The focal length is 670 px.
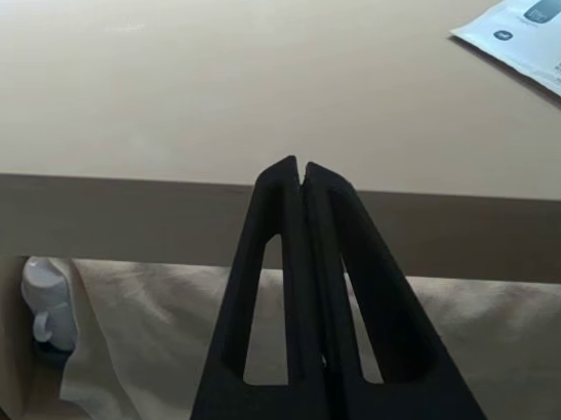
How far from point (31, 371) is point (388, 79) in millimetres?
588

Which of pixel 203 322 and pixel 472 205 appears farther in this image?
pixel 203 322

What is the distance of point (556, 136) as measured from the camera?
16.55 inches

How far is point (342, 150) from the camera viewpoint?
1.344ft

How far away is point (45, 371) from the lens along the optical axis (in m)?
0.810

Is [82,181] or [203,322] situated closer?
[82,181]

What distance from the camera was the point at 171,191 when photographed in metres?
0.398

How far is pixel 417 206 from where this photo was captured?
398 mm

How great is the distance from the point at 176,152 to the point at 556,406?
56.8 centimetres

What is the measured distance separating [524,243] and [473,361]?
35.0 cm

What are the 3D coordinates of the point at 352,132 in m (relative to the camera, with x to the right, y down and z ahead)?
(0.044, -0.048, 0.419)

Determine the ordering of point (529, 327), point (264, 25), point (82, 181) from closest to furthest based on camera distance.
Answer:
point (82, 181), point (264, 25), point (529, 327)

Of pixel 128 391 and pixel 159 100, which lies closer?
pixel 159 100

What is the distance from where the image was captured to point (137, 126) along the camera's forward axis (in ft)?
1.376

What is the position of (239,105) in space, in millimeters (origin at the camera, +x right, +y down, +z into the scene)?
(-28, -68, 433)

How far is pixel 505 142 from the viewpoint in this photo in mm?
416

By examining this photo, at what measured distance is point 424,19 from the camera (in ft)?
1.609

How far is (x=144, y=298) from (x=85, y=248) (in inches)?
11.61

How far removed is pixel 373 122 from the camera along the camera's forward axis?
42.4 centimetres

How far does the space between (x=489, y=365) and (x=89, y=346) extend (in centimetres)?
45.5

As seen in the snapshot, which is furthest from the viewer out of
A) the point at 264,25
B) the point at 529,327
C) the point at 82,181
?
the point at 529,327

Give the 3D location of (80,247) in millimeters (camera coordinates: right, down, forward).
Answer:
(-139, 26, 453)

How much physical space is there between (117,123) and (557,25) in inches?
12.37
